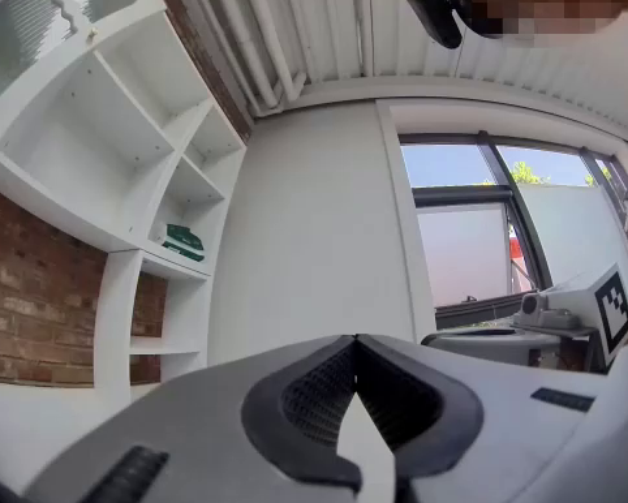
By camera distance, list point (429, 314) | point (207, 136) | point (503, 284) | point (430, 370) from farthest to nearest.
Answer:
point (503, 284) > point (207, 136) > point (429, 314) > point (430, 370)

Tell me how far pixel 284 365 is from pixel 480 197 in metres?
1.66

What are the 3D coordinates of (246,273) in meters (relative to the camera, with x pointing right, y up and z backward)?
(-0.365, -0.118, -1.076)

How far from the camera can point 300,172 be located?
123.4cm

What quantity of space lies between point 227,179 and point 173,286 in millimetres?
513

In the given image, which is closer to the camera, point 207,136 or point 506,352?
point 506,352

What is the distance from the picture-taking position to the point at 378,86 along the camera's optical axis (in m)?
1.23

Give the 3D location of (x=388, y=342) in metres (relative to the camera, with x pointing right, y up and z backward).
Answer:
(0.040, -0.051, -0.099)

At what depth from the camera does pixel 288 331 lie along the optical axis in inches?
35.76

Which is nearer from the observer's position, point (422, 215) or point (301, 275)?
point (301, 275)

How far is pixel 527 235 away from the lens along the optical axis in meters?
0.90

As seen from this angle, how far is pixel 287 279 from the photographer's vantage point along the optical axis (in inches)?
39.34

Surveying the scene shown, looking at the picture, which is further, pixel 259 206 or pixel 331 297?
pixel 259 206

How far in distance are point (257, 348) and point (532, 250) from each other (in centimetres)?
183.2

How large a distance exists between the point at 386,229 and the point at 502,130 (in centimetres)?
183.8

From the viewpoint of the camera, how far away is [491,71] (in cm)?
89.3

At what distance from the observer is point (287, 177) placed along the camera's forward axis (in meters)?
1.25

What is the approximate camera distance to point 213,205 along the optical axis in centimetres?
82.5

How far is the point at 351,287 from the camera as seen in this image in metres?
0.90

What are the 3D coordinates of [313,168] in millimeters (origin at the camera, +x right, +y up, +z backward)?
(-16, 536, -1217)

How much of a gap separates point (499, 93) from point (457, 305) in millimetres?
1915

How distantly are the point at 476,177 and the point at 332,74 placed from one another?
1.58 metres

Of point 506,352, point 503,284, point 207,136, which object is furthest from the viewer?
point 503,284
